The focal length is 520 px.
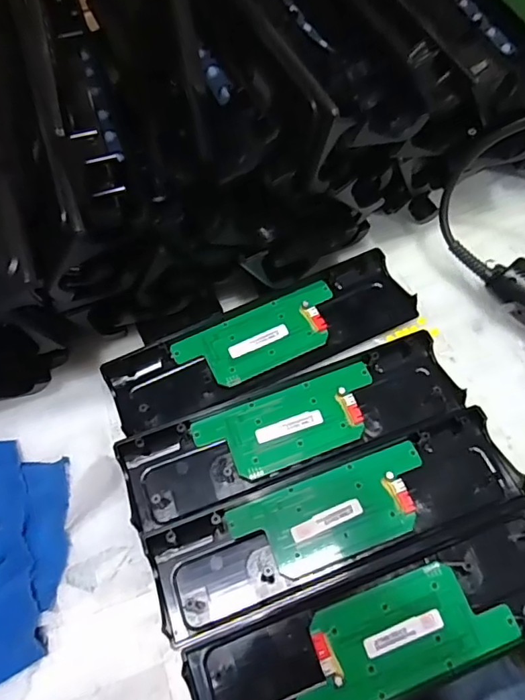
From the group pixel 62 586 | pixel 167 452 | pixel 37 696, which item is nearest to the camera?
pixel 37 696

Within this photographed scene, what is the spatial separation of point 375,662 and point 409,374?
19.5 centimetres

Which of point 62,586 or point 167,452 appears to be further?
point 167,452

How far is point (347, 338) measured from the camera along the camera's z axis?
416 millimetres

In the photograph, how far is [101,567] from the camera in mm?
345

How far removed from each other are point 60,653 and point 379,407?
0.263 metres

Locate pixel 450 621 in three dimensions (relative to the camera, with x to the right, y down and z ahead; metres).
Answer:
(0.112, 0.163, 0.312)

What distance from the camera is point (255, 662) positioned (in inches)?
12.23

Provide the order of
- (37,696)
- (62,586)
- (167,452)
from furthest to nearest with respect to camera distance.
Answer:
(167,452) → (62,586) → (37,696)

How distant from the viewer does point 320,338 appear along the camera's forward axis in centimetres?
40.6

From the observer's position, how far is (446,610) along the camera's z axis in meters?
0.314

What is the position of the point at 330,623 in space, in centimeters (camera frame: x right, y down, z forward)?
(4.1, 16.4, 31.2)

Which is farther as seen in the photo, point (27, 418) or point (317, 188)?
point (27, 418)

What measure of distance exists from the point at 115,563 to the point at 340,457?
0.556ft

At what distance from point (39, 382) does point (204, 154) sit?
0.203m

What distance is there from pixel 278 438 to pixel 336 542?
0.080 meters

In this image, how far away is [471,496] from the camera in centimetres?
34.8

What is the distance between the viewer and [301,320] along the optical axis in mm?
414

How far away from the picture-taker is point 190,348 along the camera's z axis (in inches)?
16.17

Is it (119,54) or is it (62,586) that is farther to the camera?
(119,54)

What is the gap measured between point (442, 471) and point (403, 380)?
73mm

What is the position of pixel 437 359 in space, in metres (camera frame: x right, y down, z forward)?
(0.137, 0.007, 0.405)

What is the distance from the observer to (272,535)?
0.338 meters
